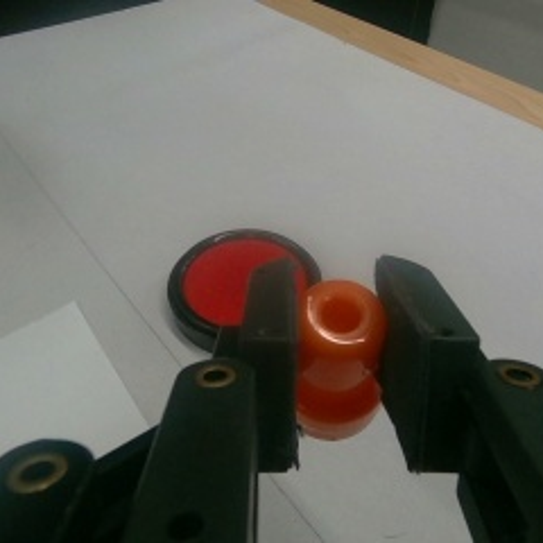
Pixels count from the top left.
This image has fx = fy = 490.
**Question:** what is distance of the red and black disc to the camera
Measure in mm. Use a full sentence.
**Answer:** The distance from the camera to the red and black disc is 219 millimetres.

